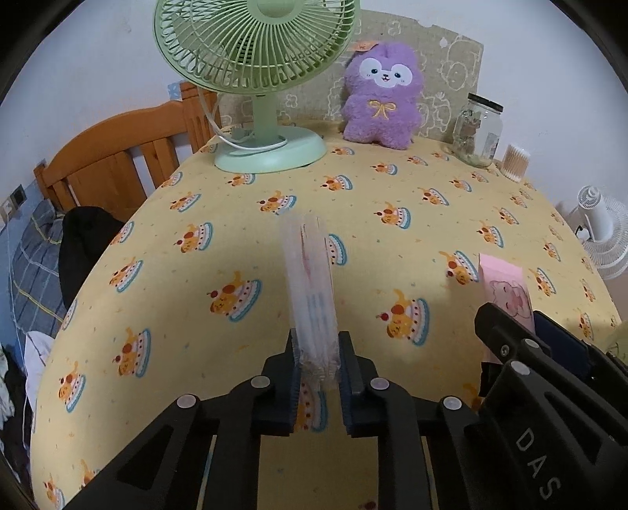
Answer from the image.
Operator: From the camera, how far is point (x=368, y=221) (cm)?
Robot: About 21.6 cm.
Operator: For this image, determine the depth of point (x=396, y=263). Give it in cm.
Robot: About 18.3 cm.
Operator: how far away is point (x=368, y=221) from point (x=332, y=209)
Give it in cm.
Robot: About 3.7 cm.
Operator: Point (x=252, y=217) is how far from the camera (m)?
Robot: About 0.220 m.
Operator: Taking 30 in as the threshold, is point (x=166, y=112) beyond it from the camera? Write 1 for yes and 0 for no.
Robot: 0
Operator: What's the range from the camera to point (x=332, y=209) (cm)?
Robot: About 22.8 cm.
